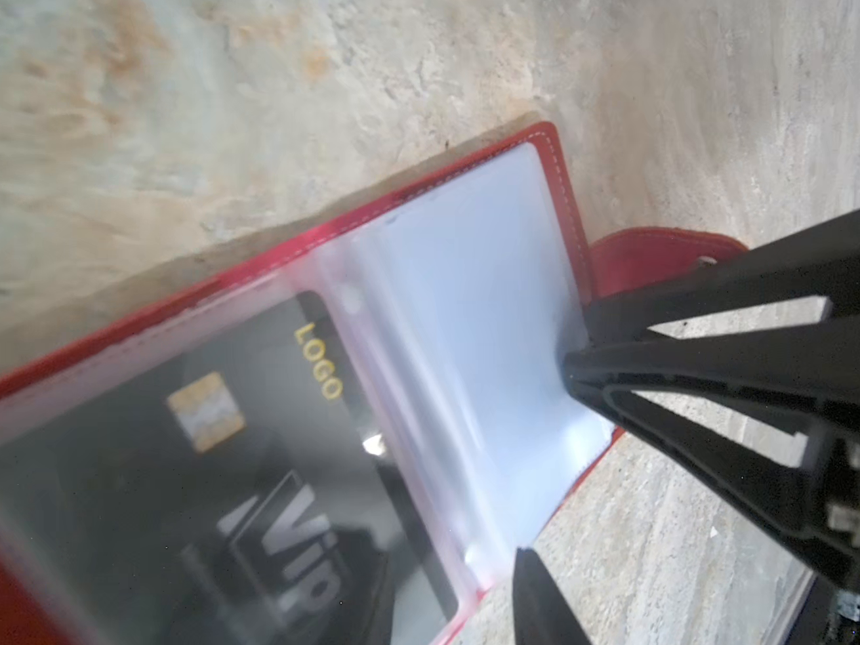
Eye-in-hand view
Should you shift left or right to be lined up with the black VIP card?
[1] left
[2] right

[1] left

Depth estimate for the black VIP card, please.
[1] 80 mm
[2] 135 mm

[1] 80 mm

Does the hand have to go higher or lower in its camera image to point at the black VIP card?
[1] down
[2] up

[2] up

